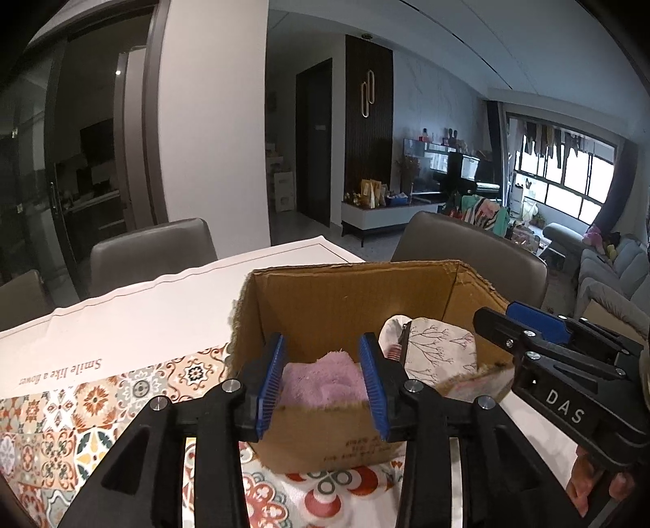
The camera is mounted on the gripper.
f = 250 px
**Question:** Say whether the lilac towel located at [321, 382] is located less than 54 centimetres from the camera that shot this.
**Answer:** Yes.

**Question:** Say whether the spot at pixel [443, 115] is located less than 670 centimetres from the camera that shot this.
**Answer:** Yes.

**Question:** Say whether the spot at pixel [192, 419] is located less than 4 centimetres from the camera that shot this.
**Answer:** No.

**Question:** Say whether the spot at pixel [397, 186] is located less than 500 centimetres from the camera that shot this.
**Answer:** Yes.

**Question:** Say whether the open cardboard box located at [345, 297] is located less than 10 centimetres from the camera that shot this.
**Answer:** No.

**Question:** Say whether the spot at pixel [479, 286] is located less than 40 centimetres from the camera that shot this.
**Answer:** Yes.

